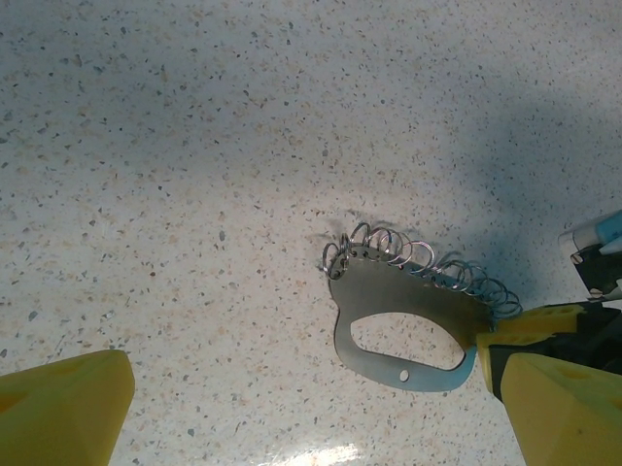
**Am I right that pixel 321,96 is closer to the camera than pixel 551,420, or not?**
Nope

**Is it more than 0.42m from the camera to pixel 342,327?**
Nope

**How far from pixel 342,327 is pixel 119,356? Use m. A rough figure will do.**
Pixel 342,327 lies at a distance from pixel 119,356 of about 0.17m.

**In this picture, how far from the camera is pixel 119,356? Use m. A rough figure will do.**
The estimated depth of pixel 119,356 from the camera is 0.09m.

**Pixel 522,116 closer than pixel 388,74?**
Nope

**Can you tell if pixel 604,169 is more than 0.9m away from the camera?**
Nope

